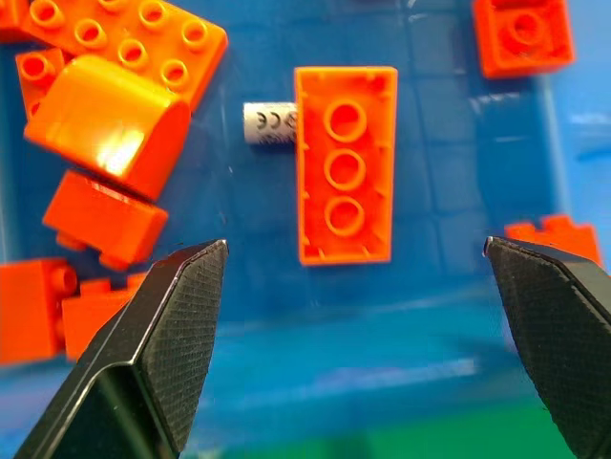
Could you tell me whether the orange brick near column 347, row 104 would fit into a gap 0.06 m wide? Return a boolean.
true
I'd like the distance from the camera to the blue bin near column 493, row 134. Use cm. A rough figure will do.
15 cm
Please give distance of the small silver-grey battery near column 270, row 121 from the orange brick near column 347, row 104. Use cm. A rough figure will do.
3 cm
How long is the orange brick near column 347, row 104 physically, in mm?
61 mm
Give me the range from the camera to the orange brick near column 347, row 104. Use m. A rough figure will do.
0.12 m
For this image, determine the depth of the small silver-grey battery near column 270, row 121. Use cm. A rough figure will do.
13 cm
